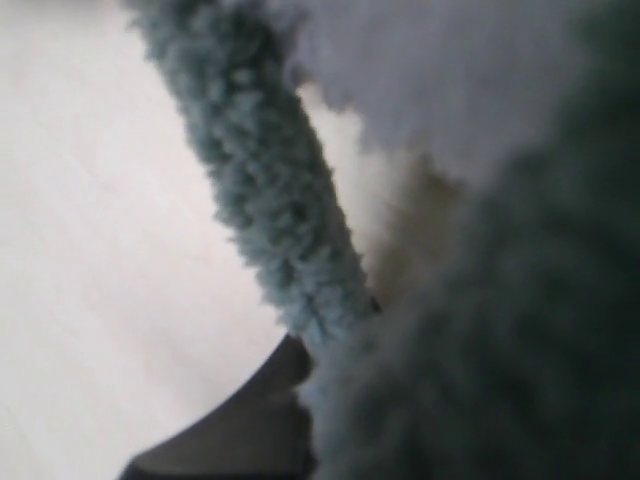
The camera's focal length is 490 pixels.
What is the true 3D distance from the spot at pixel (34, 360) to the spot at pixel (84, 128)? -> About 9.5 cm.
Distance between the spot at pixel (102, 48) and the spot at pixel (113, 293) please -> About 8.9 cm.
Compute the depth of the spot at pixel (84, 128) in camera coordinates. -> About 18.6 cm.
